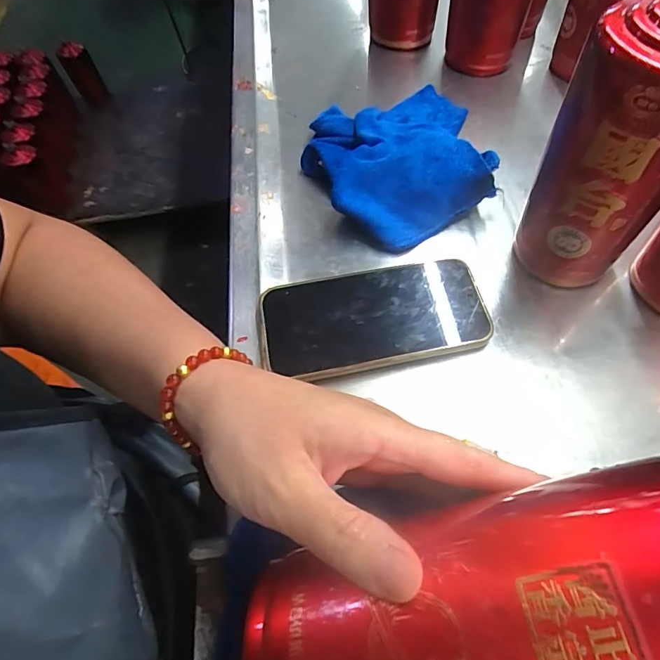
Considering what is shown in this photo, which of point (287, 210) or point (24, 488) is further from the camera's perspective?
point (287, 210)

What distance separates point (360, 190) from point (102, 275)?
0.631ft

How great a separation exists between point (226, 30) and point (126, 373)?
1626mm

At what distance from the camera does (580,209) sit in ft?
0.857

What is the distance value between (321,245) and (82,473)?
227mm

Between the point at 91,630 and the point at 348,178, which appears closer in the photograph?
the point at 91,630

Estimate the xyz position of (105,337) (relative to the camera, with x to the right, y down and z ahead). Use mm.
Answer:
(-119, 3, 259)

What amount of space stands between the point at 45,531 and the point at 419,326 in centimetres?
22.9

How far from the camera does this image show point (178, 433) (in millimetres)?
226

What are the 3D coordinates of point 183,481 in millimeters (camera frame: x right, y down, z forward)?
(-106, 113, 356)

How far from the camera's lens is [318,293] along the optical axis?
1.095ft

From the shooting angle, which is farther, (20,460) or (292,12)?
(292,12)

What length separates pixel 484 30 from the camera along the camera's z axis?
1.433 ft

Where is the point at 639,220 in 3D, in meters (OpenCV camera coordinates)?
(0.197, -0.070, 0.263)

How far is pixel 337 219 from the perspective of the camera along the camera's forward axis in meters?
0.386

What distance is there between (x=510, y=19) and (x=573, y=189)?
0.281 metres

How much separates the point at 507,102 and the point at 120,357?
43.4cm

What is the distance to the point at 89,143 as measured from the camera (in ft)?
4.338

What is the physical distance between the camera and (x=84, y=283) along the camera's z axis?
0.278 m

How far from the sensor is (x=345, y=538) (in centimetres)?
15.6

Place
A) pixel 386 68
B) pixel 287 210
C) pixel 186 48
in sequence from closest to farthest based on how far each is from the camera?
pixel 287 210 < pixel 386 68 < pixel 186 48

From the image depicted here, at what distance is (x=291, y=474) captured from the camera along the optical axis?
172 millimetres

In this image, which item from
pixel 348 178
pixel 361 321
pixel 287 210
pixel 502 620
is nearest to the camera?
pixel 502 620
